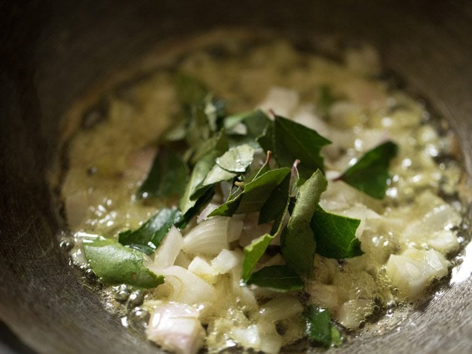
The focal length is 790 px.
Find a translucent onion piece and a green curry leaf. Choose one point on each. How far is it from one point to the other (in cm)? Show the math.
Translucent onion piece: pixel (415, 269), depth ≈ 25.2 cm
Green curry leaf: pixel (301, 228), depth ≈ 24.0 cm
Difference in the image plane ≈ 4.0 cm
Depth difference = 25.2 − 24.0 = 1.2 cm
Distance = √(difference in the image plane² + depth difference²) = √(4.0² + 1.2²) = 4.2 cm
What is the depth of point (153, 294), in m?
0.252
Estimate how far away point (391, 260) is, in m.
0.254
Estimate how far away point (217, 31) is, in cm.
33.7
